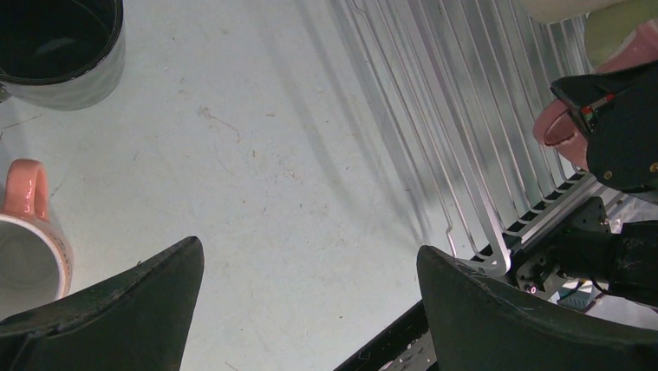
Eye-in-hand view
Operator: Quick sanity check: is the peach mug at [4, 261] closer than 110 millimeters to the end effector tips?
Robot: no
